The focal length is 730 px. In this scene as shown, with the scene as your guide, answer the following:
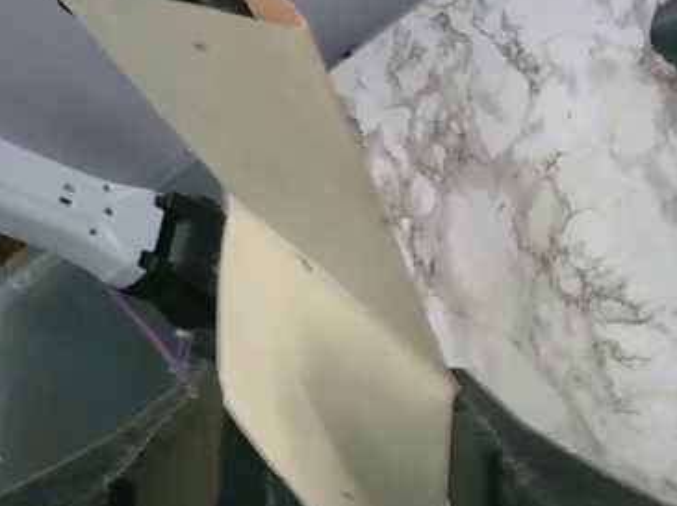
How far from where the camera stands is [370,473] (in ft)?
0.45

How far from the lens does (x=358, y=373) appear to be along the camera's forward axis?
13.6 centimetres

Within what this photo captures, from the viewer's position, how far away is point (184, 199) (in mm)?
546

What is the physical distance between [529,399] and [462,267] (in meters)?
0.12

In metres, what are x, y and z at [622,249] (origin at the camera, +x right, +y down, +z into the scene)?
(0.181, -0.002, 0.459)

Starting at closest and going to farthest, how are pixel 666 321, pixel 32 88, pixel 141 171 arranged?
pixel 666 321 < pixel 32 88 < pixel 141 171

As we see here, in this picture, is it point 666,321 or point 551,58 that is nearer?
point 666,321

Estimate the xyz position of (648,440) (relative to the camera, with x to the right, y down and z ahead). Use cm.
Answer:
(17.5, 10.6, 39.9)

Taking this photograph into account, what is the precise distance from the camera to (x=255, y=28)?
116mm

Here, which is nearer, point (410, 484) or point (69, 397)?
point (410, 484)

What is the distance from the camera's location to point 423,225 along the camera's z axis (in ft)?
1.89

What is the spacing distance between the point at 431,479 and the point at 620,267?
0.36 metres

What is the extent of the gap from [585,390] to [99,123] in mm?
612

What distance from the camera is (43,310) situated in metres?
0.92

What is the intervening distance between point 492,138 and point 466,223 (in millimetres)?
73

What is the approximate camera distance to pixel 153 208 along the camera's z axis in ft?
1.73

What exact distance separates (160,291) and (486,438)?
1.509ft

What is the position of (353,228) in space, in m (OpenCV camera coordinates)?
(0.003, -0.004, 0.127)

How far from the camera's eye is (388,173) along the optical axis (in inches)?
24.69

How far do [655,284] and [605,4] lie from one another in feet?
0.79

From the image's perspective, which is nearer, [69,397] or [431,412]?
[431,412]

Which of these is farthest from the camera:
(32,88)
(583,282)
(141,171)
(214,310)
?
(141,171)

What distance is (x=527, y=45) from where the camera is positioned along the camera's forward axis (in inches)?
23.11
